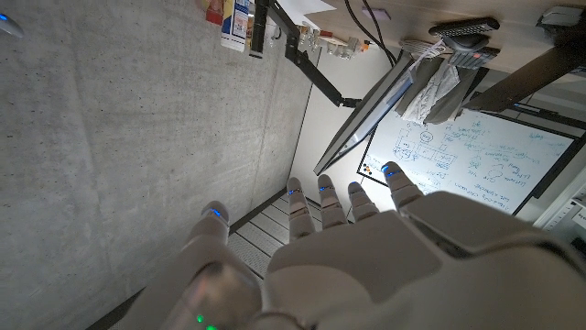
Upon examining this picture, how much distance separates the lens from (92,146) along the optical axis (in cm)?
79.7

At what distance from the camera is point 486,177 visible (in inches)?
61.58

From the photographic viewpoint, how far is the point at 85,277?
0.965 meters

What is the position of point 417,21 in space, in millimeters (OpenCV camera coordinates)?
(374, -428, 616)

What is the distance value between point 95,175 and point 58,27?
48.3 cm

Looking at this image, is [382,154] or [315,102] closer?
[382,154]

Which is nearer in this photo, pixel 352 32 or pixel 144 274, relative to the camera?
pixel 352 32

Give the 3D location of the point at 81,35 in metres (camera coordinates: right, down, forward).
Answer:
(-0.694, -0.420, 0.665)

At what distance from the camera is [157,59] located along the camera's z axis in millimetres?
882

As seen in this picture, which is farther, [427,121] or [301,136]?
[301,136]

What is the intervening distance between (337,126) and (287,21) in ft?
5.521

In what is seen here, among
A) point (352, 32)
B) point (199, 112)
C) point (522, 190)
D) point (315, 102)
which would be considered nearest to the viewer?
point (352, 32)

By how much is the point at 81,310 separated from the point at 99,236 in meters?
0.388

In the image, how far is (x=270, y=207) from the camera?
2335 mm

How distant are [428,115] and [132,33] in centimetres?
158.0

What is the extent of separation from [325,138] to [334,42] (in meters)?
1.131

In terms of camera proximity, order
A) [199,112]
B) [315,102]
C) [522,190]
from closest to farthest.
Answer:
[199,112]
[522,190]
[315,102]

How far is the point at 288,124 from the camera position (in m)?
2.202

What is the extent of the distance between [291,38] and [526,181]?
6.213ft

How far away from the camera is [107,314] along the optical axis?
1.154m

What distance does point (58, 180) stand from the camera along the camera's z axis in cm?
75.0

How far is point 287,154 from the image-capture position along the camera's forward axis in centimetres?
248.6

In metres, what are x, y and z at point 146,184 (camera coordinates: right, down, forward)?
(-0.766, 0.046, 1.051)
